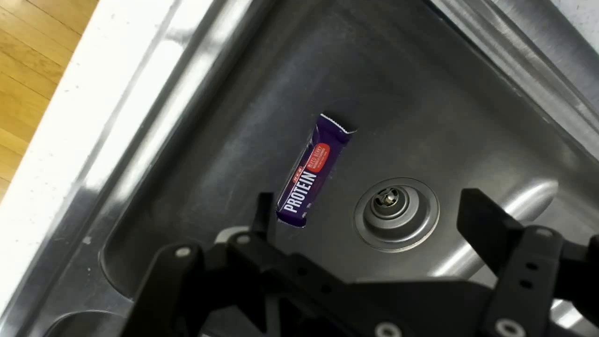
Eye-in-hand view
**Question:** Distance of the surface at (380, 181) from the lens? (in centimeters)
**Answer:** 43.9 cm.

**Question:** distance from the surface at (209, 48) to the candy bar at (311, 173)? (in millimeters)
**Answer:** 213 mm.

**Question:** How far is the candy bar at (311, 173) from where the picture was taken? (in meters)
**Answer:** 0.409 m.

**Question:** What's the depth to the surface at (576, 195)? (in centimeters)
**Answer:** 42.4 cm.

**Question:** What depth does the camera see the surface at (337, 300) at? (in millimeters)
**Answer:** 82 mm.

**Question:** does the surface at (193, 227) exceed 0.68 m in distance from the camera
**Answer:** No.

